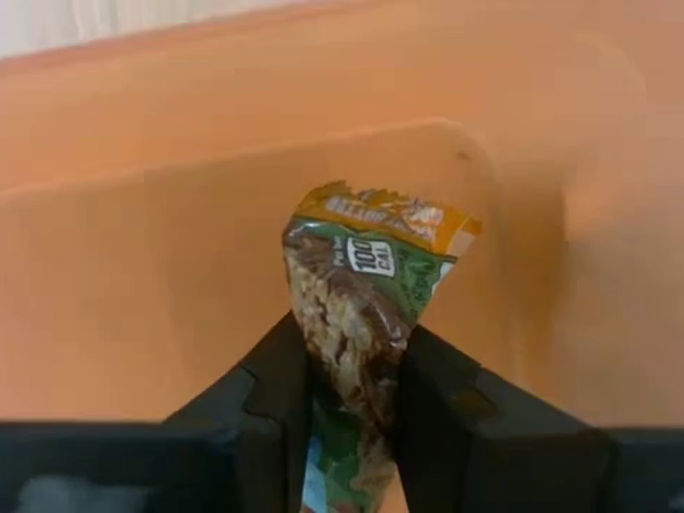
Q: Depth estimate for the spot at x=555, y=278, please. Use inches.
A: The estimated depth of the spot at x=555, y=278 from the camera is 4.9 inches.
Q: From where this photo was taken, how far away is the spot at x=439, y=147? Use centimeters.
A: The spot at x=439, y=147 is at a depth of 11.8 centimeters.
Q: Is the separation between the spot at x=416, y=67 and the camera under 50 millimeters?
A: no
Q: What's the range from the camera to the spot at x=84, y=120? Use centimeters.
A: The depth of the spot at x=84, y=120 is 11.1 centimeters.
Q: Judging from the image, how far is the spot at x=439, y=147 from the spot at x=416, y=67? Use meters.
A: Taking depth into account, the spot at x=439, y=147 and the spot at x=416, y=67 are 0.020 meters apart.
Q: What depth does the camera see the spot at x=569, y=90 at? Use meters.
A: In camera coordinates, the spot at x=569, y=90 has a depth of 0.119 meters.
